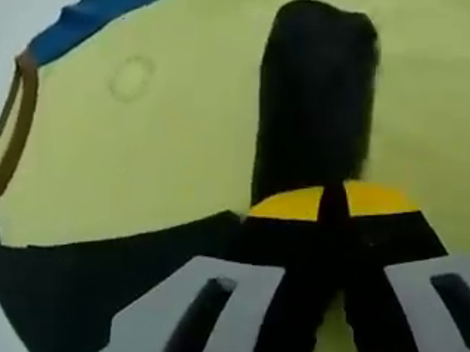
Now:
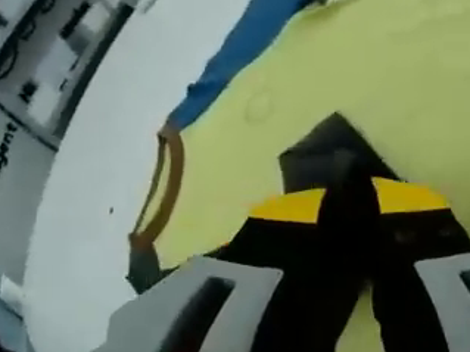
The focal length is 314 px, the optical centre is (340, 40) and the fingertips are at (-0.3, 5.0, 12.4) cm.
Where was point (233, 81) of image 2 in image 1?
[112, 24]
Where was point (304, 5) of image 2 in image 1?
out of view
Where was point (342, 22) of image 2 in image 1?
[263, 1]
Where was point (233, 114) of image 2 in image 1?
[102, 68]
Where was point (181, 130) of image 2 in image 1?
[41, 65]
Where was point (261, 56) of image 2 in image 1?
[154, 4]
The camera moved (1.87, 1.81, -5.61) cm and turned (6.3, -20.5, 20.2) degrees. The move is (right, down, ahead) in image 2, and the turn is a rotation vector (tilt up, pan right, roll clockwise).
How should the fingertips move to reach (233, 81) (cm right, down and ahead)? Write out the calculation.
Same point in image 1: (112, 24)
Lens distortion: too large to triangulate
Depth by eye ~ 28.5 cm
Right of the camera ~ -10.2 cm
Down from the camera ~ 4.0 cm
Offset = (right, down, depth) - fingertips = (-10.2, 4.0, 28.5) - (-0.3, 5.0, 12.4) = (-9.9, -1.0, 16.1) cm
Between the fingers? no
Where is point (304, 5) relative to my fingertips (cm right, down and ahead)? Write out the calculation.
Same point in image 1: out of view, so can't triangulate
Depth by eye ~ 29.8 cm
Right of the camera = (x - centre x) * depth / focal length = (304 - 340) * 29.8 / 314 = -3.4 cm
Down from the camera = (y - centre y) * depth / focal length = (5 - 40) * 29.8 / 314 = -3.3 cm
Offset = (right, down, depth) - fingertips = (-3.4, -3.3, 29.8) - (-0.3, 5.0, 12.4) = (-3.1, -8.3, 17.4) cm
Between the fingers? no
